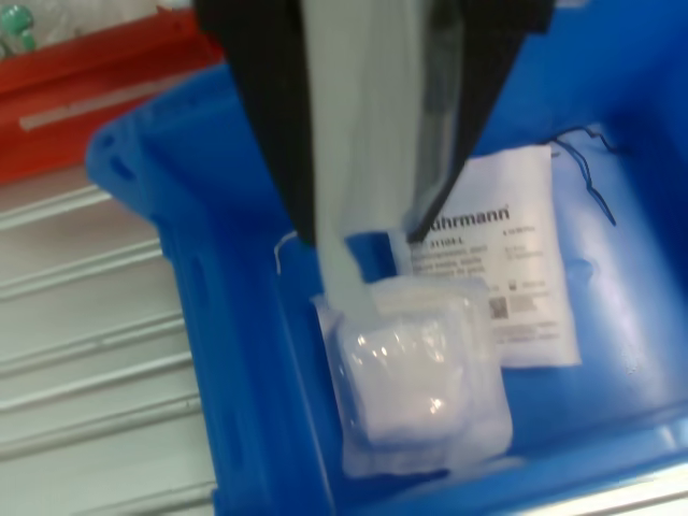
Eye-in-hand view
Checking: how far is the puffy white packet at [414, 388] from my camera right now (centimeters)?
24.3 centimeters

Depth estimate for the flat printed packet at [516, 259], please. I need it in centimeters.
26.0 centimeters

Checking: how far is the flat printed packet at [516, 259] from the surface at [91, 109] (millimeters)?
216 millimeters

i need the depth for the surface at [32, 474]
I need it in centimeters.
31.1 centimeters

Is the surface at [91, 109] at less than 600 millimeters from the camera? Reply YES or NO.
YES

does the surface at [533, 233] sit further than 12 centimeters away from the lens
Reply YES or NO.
YES

